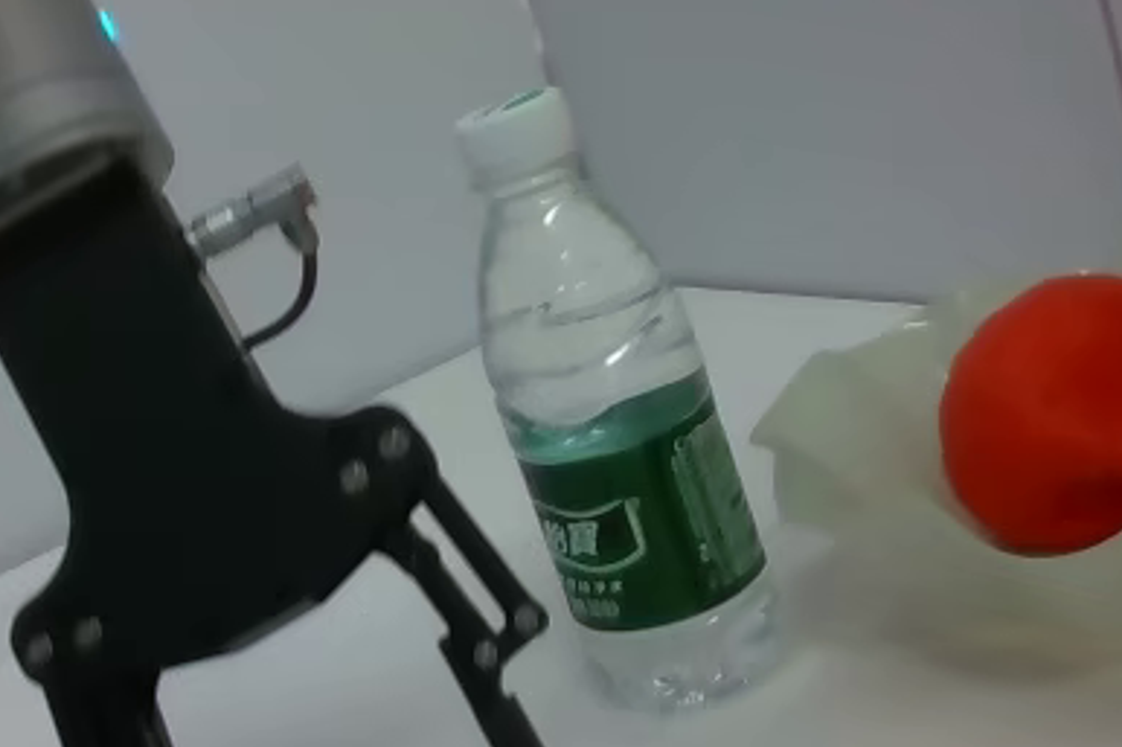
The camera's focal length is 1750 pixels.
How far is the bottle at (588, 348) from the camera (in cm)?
49.1
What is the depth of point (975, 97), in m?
0.702
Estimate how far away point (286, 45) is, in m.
0.935
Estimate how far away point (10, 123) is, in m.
0.342
